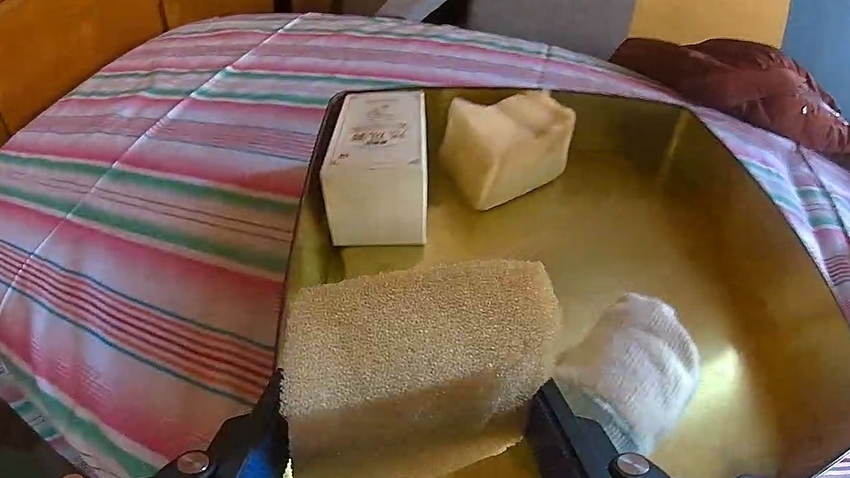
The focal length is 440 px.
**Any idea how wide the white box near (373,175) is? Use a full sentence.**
The breadth of the white box near (373,175) is about 5 cm.

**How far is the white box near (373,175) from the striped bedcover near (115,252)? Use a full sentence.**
The estimated distance from the striped bedcover near (115,252) to the white box near (373,175) is 18 cm.

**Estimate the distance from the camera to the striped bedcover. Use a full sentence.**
The picture puts the striped bedcover at a depth of 24 cm.

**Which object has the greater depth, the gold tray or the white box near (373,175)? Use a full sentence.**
Of the two, the gold tray and the white box near (373,175), the farther is the gold tray.

